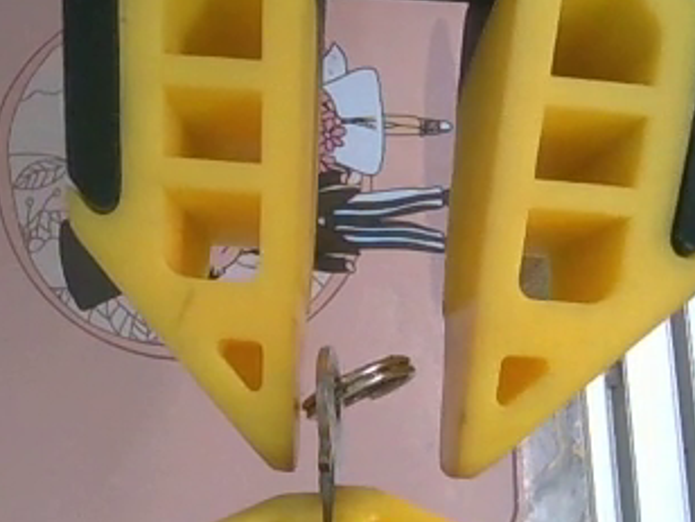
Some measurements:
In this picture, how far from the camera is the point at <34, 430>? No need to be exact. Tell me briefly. The depth of the point at <34, 430> is 26 centimetres.
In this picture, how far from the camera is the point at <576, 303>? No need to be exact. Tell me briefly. The depth of the point at <576, 303> is 10 centimetres.
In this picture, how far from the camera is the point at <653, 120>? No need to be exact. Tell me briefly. The depth of the point at <653, 120> is 9 centimetres.
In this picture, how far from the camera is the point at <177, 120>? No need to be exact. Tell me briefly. The depth of the point at <177, 120> is 10 centimetres.
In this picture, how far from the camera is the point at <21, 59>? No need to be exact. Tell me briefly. The depth of the point at <21, 59> is 27 centimetres.
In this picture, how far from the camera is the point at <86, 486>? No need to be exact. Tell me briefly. The depth of the point at <86, 486> is 26 centimetres.
